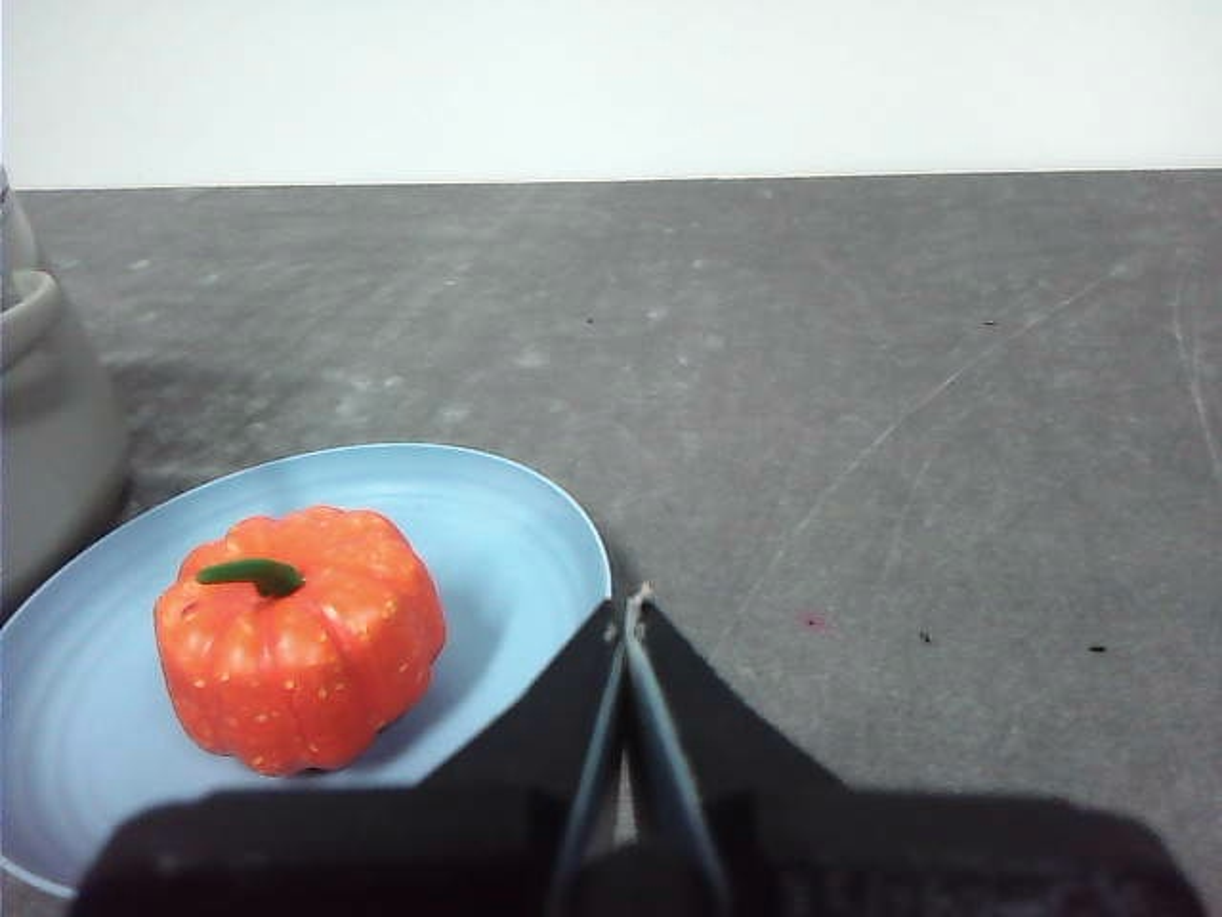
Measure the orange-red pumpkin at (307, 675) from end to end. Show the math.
Actual span ≈ 7.7 cm
Edges: (282, 515), (323, 768)
Span in pixels = sqrt((323 - 282)^2 + (768 - 515)^2) = 256 px
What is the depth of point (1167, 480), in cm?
34.5
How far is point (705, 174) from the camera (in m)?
0.74
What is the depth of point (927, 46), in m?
0.66
